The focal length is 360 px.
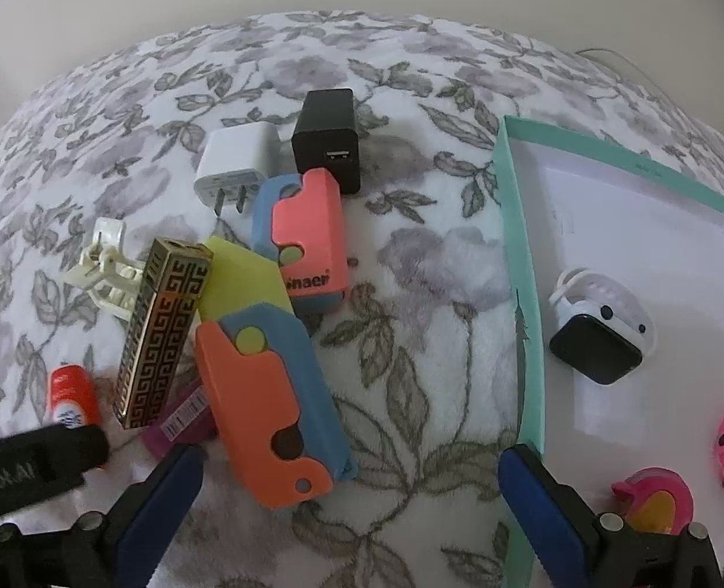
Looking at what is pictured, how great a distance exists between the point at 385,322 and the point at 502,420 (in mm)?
62

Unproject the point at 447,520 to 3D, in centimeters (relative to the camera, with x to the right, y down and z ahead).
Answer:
(3.3, 8.2, 11.0)

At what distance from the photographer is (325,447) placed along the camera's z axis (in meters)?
0.107

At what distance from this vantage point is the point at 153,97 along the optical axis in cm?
26.1

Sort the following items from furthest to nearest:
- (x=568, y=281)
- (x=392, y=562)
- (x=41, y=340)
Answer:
(x=41, y=340)
(x=568, y=281)
(x=392, y=562)

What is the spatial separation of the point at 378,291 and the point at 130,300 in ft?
0.383

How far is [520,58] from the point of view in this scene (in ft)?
0.873

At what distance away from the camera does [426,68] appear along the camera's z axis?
245 millimetres

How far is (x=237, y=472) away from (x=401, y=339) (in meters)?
0.081

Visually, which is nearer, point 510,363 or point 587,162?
point 510,363

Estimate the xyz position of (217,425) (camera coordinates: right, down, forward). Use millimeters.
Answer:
(-49, 43, 108)

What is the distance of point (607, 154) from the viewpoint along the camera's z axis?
170 mm

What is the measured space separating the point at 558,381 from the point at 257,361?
0.388 feet

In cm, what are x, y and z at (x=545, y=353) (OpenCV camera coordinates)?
(7.8, 2.3, 13.6)

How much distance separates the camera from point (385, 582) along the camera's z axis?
99mm

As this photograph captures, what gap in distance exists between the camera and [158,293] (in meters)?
0.104

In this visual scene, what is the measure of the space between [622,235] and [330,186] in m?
0.163

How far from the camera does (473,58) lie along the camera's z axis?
25.8cm

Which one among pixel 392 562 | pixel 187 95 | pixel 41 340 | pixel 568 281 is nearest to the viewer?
pixel 392 562

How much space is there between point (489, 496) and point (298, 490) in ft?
0.236

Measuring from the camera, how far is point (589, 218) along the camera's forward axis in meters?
0.170

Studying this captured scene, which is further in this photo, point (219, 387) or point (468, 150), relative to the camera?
point (468, 150)

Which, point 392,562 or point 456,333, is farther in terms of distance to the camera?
point 456,333
